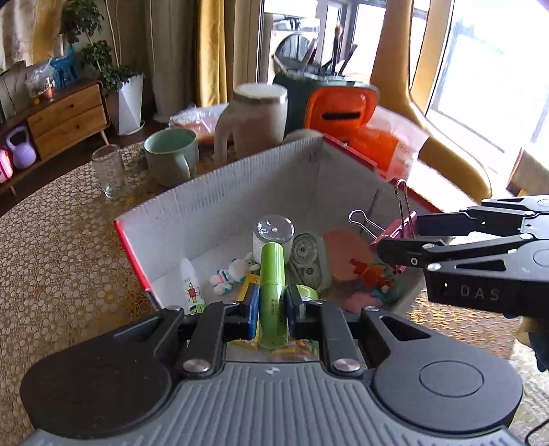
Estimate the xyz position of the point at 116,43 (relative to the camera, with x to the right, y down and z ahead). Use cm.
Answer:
(-97.7, -116.1, 106.9)

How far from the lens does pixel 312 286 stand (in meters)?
0.258

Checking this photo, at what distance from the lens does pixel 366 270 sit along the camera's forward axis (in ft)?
0.838

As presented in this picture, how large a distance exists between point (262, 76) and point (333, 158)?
153.7cm

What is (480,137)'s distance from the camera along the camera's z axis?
174.3 centimetres

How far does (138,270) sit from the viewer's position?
0.165 m

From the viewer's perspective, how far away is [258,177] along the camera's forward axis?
28.9 centimetres

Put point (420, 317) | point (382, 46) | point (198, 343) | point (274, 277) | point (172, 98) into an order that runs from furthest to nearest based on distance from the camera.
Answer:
point (172, 98), point (382, 46), point (420, 317), point (274, 277), point (198, 343)

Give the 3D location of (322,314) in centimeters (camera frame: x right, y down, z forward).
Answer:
(1.9, 3.3, 9.3)

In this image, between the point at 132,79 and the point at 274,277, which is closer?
the point at 274,277

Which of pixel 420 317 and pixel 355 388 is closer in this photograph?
pixel 355 388

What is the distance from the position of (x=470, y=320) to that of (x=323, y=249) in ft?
0.781

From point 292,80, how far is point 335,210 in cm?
25.2

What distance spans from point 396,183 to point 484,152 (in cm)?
249.9

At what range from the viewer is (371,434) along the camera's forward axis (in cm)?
3.5

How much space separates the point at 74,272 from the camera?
26.7 centimetres

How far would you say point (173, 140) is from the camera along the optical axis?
38.4 centimetres

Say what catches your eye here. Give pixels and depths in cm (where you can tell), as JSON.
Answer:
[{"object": "patterned table", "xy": [58, 247], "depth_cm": 29.0}, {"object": "red box", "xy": [220, 202], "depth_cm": 27.3}, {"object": "glass", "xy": [110, 170]}, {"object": "green battery", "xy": [272, 292], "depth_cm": 13.6}, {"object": "green mug", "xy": [172, 156], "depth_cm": 33.3}]
